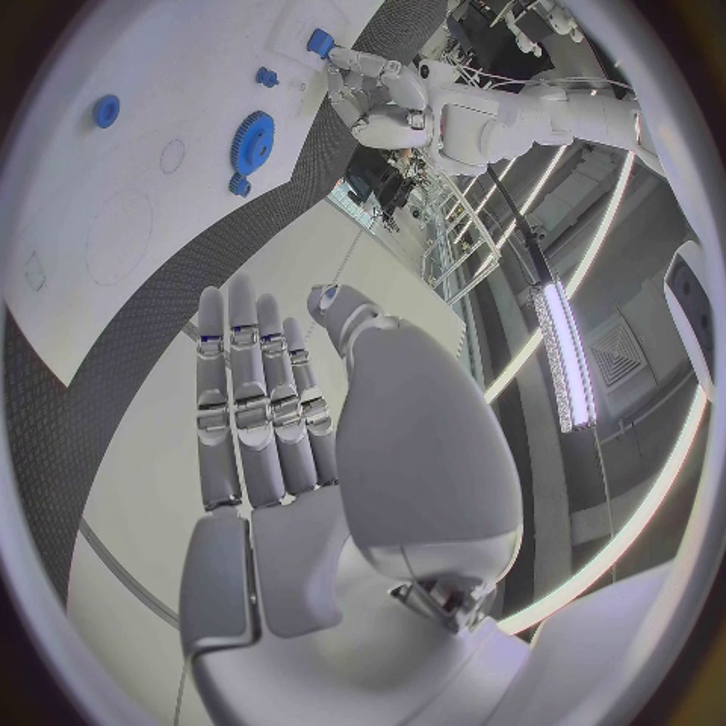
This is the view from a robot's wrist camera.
Is point <223, 192> further back in the scene than point <511, 167>?
No

Give the depth of point <306, 227> relative to the camera. (Unit: inches) Digits only.
44.6

Along the viewing direction, how far away is point <508, 335> (inches)? Digits only.
86.2

In this picture, how far from the camera is point <525, 471> (inches)? Digits only.
58.5

If I'm looking through this camera, how far away is point <301, 224> (inches)? Digits only.
44.1

what is distance of point <227, 158> to the camera
(Unit: inches) Digits only.
5.7

